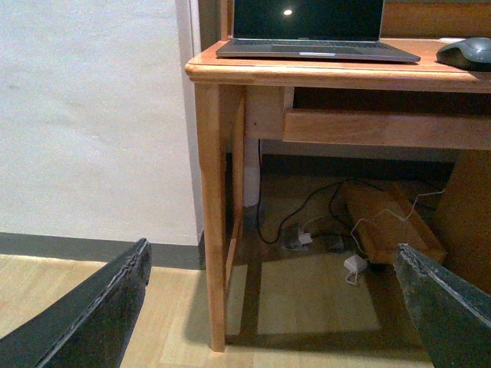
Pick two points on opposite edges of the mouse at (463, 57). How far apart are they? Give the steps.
True size ≈ 4.1 cm
Edges: (463, 40), (463, 69)
Apparent size = 69 - 40 = 29 px
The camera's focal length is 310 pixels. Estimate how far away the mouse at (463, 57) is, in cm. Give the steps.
Distance from the camera = focal length * true size / apparent size = 310 * 4.1 / 29 = 43.8 cm
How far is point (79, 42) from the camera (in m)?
0.688
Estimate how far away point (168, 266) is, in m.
1.067
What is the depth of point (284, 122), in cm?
44.4
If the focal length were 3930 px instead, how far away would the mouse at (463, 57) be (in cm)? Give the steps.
Distance from the camera = focal length * true size / apparent size = 3930 * 4.1 / 29 = 555.6 cm
